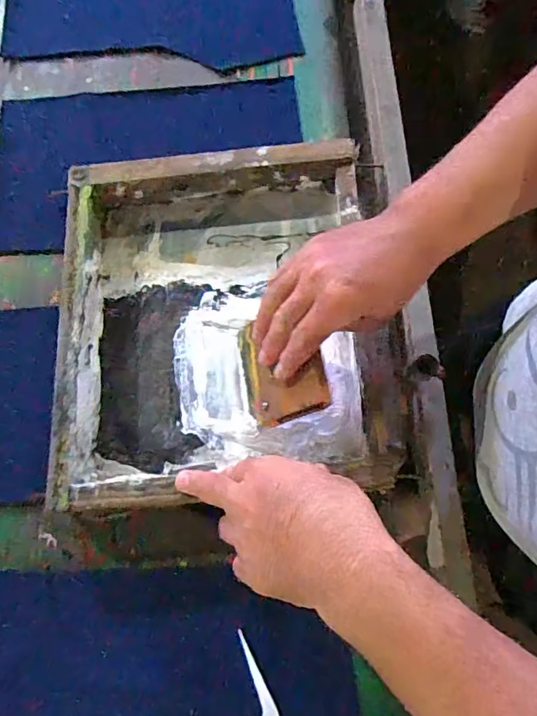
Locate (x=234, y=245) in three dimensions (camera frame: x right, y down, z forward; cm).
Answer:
(-3.6, -12.0, 54.6)

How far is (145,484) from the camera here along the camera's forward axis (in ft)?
1.475

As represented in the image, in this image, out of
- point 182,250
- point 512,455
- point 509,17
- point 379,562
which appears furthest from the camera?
point 509,17

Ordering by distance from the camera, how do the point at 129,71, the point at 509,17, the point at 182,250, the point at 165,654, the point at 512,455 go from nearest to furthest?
1. the point at 512,455
2. the point at 165,654
3. the point at 182,250
4. the point at 129,71
5. the point at 509,17

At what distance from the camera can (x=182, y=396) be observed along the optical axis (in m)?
0.510

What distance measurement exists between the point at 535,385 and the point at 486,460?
0.317 ft

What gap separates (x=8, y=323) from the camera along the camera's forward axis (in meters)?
0.545

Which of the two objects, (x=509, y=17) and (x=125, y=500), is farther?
(x=509, y=17)

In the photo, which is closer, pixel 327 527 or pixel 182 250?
pixel 327 527

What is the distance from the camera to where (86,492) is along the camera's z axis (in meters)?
0.452

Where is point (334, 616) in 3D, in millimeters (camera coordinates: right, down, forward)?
(40, 156, 309)

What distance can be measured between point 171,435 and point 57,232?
0.266 meters

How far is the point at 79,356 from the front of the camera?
490 mm

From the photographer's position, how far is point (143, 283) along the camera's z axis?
54.0 centimetres

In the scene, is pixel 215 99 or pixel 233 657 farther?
pixel 215 99

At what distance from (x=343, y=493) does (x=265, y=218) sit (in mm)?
328

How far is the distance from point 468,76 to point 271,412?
116.7 centimetres

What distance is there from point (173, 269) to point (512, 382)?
34.4 cm

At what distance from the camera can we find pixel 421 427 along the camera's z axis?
496 mm

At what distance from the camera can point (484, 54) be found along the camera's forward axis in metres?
1.200

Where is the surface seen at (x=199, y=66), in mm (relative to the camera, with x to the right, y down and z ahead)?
(-82, -346, 607)

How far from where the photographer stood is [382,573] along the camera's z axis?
29.8 centimetres

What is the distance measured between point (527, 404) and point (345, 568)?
17.2 centimetres
